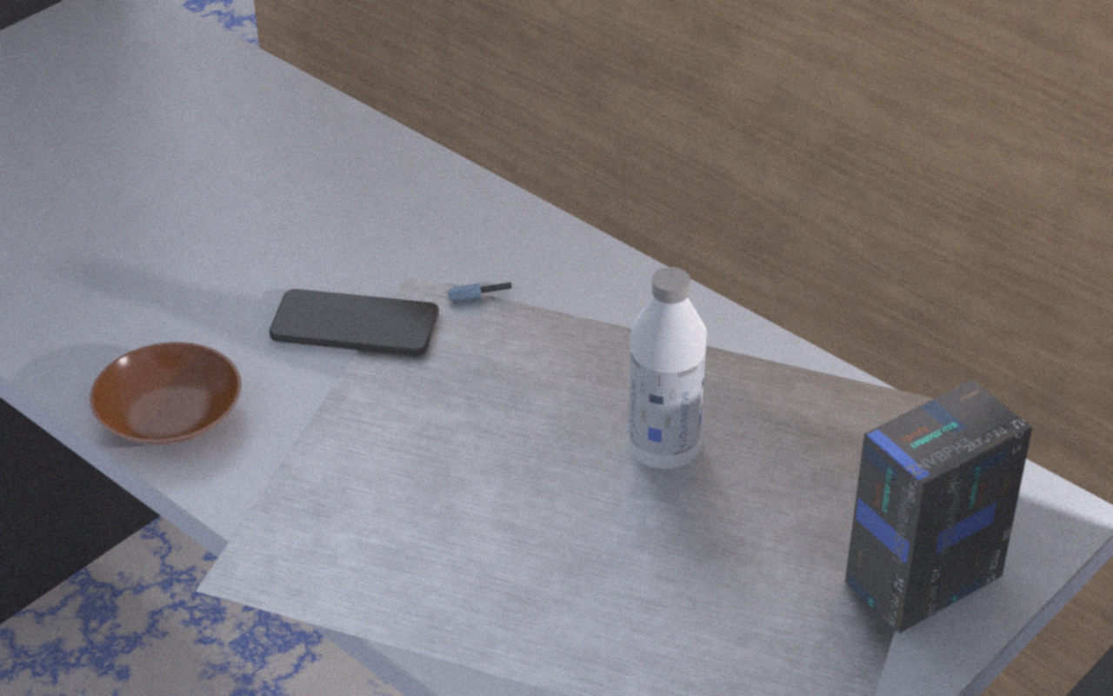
[request] Can you tell if the phone at pixel (355,322) is more than 3.8 feet away from the camera? Reply YES or NO.
[reply] YES
[request] How far away from the viewer does the plug at pixel (475,291) sit? A rough figure will do. Say it as you would aloud.
[reply] six feet
[request] Determine whether the spot at (890,509) is positioned farther from the camera than the spot at (850,419). Reply YES or NO.
[reply] NO
[request] please estimate depth for the spot at (1047,457)
A rough figure will do. Say it as you would aloud.
[reply] six feet
[request] What depth would a depth sensor at the camera report for the spot at (1036,456)? A rough figure will do. Say it as you would aloud.
[reply] six feet
[request] Depth estimate for the bottle at pixel (666,375), please. A rough figure will do. Say it as you would aloud.
[reply] five feet
